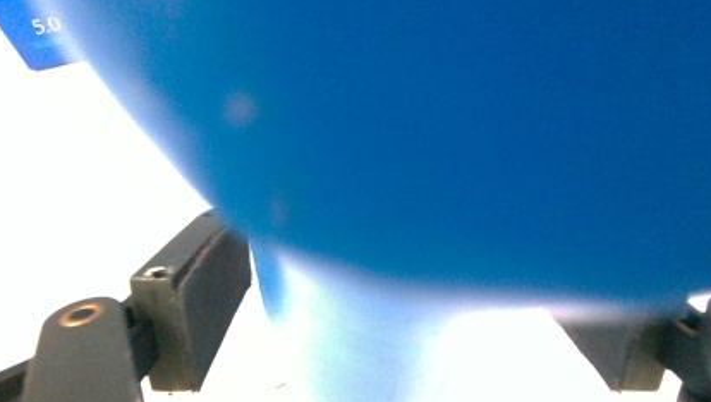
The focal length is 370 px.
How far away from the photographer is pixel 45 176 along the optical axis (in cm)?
21.4

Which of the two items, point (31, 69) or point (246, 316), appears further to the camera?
point (31, 69)

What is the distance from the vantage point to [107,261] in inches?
6.91

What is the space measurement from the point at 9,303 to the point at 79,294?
3.0cm

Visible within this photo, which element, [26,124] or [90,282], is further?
[26,124]

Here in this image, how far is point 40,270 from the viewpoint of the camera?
0.568ft

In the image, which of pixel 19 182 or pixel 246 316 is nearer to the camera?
pixel 246 316

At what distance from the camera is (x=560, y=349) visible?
14.8 cm

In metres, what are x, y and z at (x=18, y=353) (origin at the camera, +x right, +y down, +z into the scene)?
(-0.134, 0.060, 0.147)

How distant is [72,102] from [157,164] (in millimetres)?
106

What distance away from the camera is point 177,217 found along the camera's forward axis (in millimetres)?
193

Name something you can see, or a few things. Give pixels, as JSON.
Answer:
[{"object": "bottle", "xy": [437, 126]}]

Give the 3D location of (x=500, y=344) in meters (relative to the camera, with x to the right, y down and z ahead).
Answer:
(0.058, 0.058, 0.149)

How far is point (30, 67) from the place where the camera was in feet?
0.928

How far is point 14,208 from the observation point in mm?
198

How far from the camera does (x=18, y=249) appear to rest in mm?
181

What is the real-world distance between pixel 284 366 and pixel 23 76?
0.312 m

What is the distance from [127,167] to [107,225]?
0.142ft
